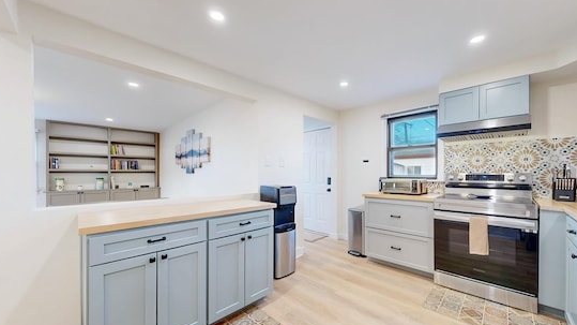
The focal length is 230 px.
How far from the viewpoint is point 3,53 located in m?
1.70

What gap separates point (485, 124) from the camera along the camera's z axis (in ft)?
7.71

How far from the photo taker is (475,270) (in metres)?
2.07

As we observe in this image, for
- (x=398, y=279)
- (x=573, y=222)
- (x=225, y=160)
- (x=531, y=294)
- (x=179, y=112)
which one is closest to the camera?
(x=573, y=222)

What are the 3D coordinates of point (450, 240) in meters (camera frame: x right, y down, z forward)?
(1.69, 0.81, 2.26)

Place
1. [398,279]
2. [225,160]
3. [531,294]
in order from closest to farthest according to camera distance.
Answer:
[531,294], [398,279], [225,160]

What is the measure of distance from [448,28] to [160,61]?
2.47 m

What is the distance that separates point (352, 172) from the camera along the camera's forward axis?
4.08m

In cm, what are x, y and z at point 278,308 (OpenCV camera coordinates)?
(-8, 132, 209)

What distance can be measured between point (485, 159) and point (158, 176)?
683cm

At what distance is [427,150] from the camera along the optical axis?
3269 mm

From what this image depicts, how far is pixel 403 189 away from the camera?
114 inches

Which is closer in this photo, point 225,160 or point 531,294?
point 531,294

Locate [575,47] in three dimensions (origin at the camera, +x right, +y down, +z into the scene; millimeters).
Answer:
(2494, -993, 1858)

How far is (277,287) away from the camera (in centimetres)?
246

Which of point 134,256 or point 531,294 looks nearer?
point 134,256

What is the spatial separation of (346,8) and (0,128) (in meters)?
2.36

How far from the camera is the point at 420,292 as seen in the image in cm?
221

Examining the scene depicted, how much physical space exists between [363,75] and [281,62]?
0.99 meters

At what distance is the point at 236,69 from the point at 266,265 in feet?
6.75

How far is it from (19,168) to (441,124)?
148 inches

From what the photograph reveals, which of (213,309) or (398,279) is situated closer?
(213,309)

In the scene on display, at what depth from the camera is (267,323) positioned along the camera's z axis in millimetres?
1881
